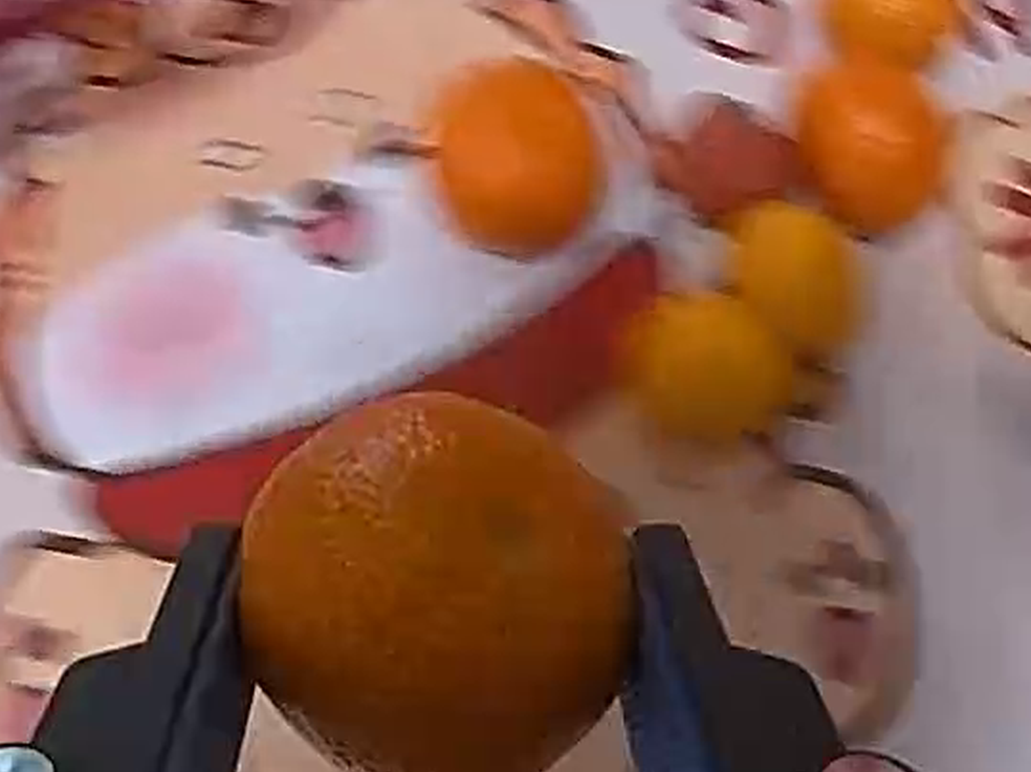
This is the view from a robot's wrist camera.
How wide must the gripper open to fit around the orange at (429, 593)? 3.8 centimetres
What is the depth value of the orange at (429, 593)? 9.8 centimetres
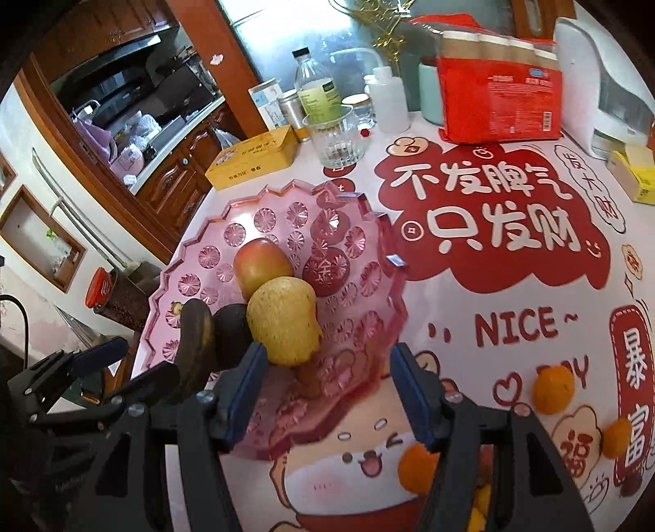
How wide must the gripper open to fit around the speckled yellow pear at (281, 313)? 5.2 centimetres
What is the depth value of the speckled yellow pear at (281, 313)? 18.1 centimetres
